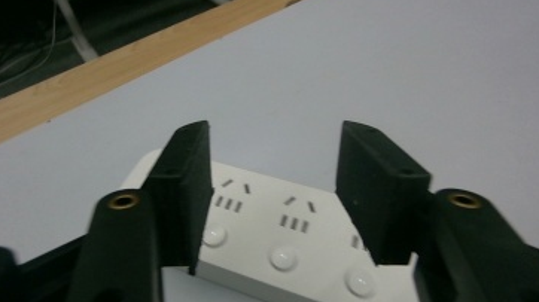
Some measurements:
1. Does the round button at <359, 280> measure narrower than 4 cm?
yes
2. To be centred horizontally in the shot, must the round button move to the right or to the left?
left
3. Tell me the move, in the camera's own directions (left/right, up/down, forward/back), that brings the white power strip at <285, 253> to where the round button at <359, 280> is.
right by 3.8 cm, down by 1.1 cm, back by 1.0 cm
